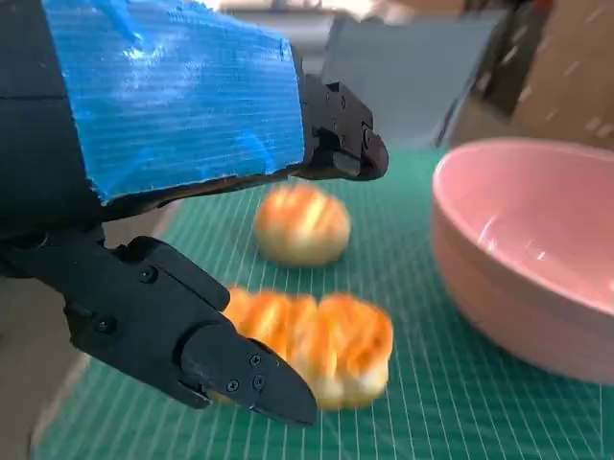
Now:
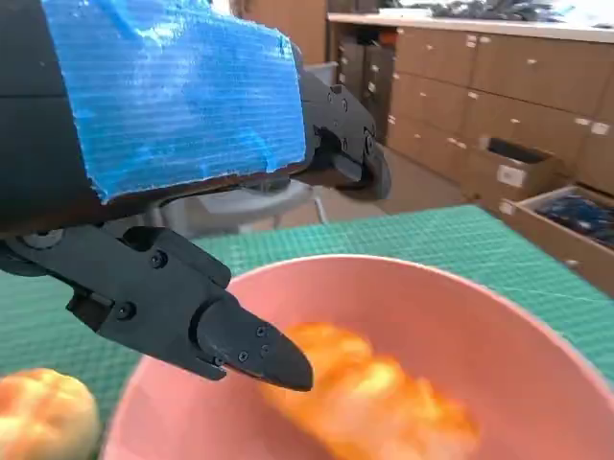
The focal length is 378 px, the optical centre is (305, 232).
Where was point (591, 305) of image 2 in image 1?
out of view
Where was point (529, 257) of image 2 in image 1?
out of view
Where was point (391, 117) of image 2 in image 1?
[526, 88]
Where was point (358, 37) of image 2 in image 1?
out of view
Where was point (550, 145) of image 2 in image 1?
out of view
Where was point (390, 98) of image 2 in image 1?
[530, 67]
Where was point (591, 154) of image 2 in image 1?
out of view
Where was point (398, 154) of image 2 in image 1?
[523, 130]
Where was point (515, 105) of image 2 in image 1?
out of view
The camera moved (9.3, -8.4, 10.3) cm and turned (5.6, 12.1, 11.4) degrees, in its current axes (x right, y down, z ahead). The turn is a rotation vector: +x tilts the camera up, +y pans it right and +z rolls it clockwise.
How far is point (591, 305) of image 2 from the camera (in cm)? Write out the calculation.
Same point in image 1: out of view, so can't triangulate
Estimated depth: about 33.2 cm
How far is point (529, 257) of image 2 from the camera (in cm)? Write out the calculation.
Same point in image 1: out of view, so can't triangulate
Estimated depth: about 39.8 cm
